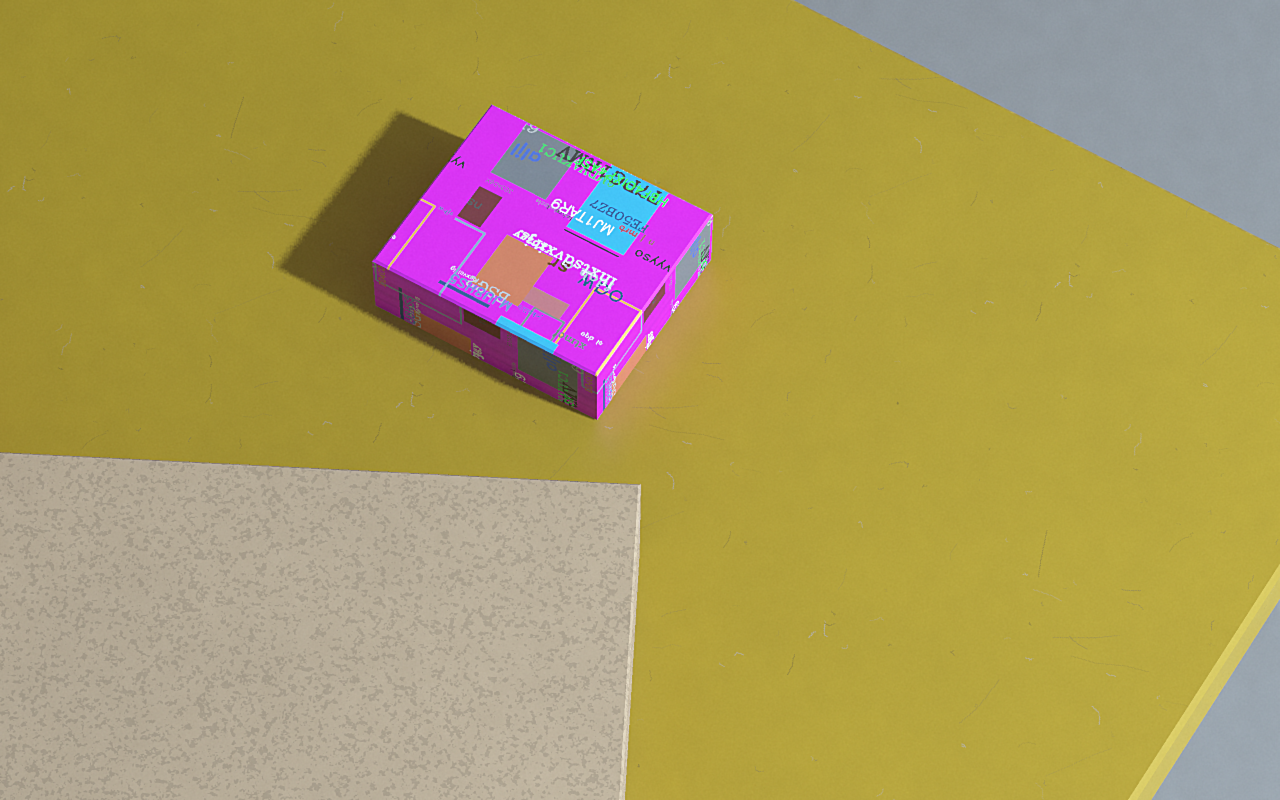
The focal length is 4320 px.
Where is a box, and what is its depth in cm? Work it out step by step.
Position in the image: (543, 261)
Edges: (421, 196), (665, 322)
Span in the image = sqrt((665 - 421)^2 + (322 - 196)^2) = 275 px
Physical span: about 9.1 cm
Distance from the camera = focal length * physical span / span in the image = 4320 * 9.1 / 275 = 143.0 cm
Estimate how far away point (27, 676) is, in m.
1.315
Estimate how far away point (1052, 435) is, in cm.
141.8
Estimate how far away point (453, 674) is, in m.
1.317
